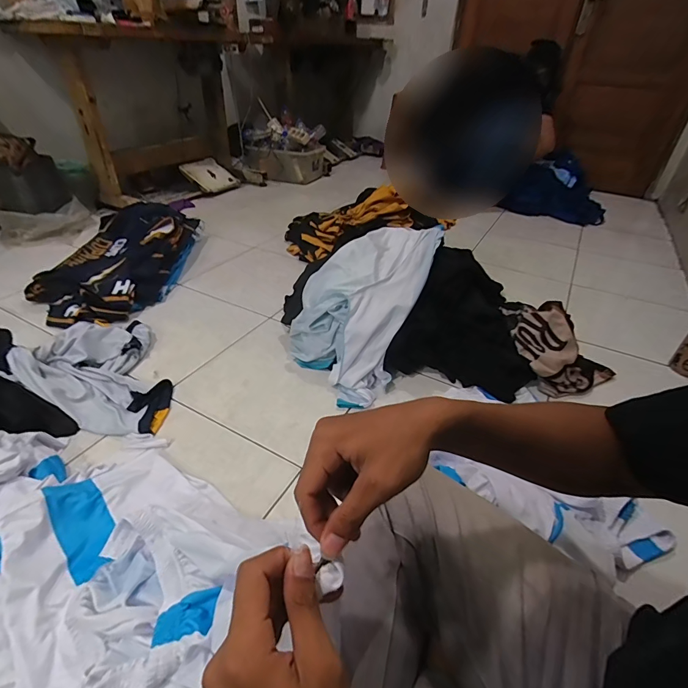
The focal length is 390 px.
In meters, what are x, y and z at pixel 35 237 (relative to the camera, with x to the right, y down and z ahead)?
(-1.234, -0.424, 1.542)

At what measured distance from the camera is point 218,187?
219.0 centimetres

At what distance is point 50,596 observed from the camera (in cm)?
53.1

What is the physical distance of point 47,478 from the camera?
0.657 m

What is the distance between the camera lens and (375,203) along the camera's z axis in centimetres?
157.1

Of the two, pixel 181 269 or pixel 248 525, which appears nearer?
pixel 248 525

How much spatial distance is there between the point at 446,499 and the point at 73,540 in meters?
0.571

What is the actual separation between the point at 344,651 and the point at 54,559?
445 millimetres

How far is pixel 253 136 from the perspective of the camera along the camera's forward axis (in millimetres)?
2247

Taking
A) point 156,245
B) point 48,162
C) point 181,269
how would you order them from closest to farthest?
point 156,245 → point 181,269 → point 48,162

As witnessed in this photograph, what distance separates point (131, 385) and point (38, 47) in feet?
4.811

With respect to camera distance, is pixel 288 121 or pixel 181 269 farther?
pixel 288 121

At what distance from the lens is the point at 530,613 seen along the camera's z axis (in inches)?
16.52

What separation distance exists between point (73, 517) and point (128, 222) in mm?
1210

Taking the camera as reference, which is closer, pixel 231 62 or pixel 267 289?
pixel 267 289

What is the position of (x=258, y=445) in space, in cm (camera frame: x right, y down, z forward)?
(-17.8, 21.0, 80.0)

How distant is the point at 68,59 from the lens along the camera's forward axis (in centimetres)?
141.8

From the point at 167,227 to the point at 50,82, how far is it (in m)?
0.892

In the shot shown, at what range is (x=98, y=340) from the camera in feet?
3.152

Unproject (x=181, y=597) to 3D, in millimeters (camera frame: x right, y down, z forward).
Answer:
(-225, 351, 534)

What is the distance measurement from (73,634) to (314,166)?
2397 millimetres

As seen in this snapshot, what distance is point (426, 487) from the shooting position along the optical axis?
517 millimetres

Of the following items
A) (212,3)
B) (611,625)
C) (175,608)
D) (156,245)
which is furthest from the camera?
(212,3)
